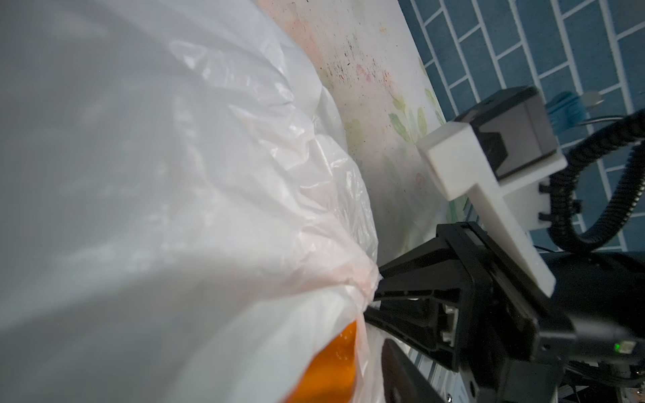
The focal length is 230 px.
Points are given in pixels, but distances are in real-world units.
(1) Estimate the distance that separates point (x=355, y=94) and point (x=511, y=117).
Solution: 0.206 m
(2) Length of the straight line joining point (x=450, y=128) and point (x=511, y=234)?
Solution: 0.053 m
(3) What is the distance between the camera and point (x=548, y=286)?
Solution: 0.105 m
